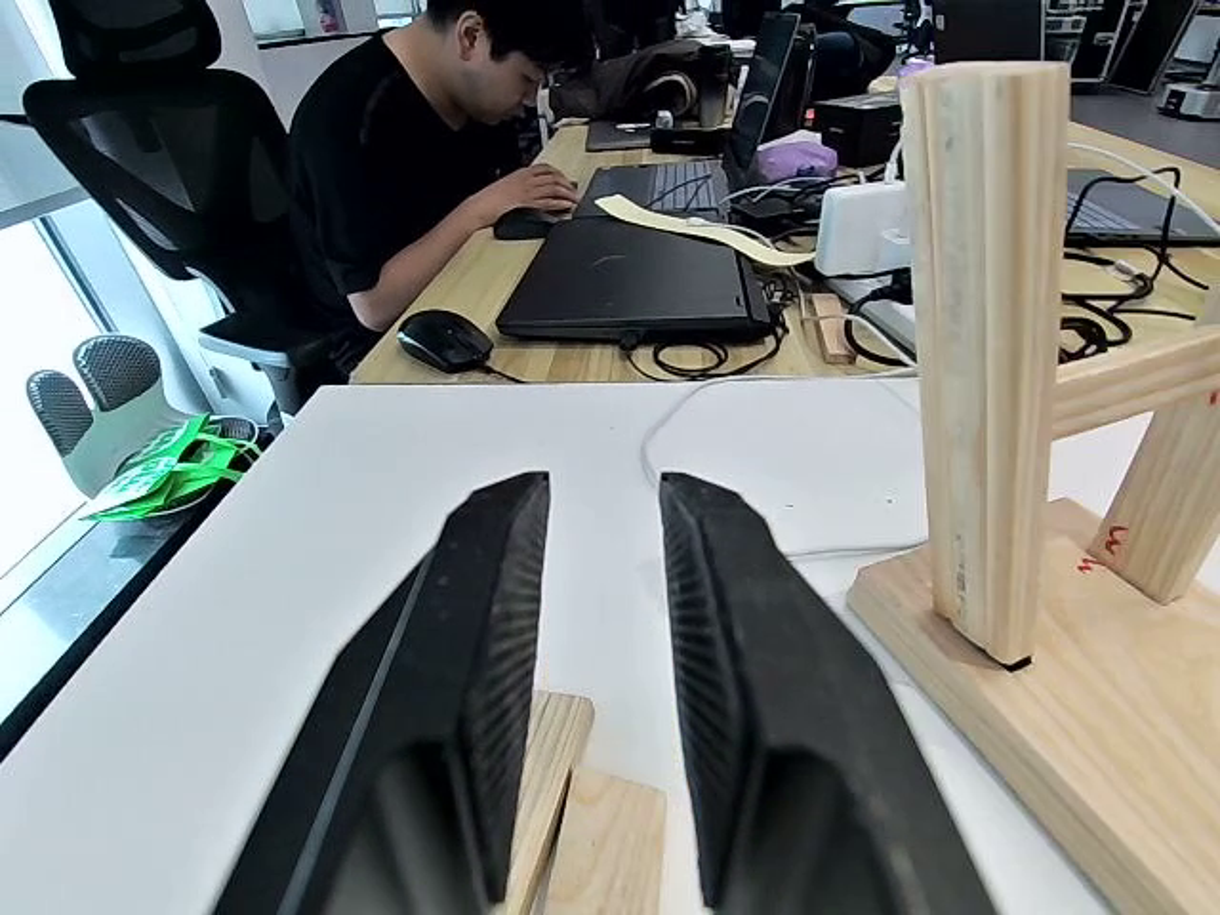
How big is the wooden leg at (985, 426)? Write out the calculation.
Actual span ≈ 20.5 cm
Edges: (985, 63), (985, 649)
Apparent span = 649 − 63 = 586 px
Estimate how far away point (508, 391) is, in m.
0.473
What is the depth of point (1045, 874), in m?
0.199
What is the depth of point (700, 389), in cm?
45.8
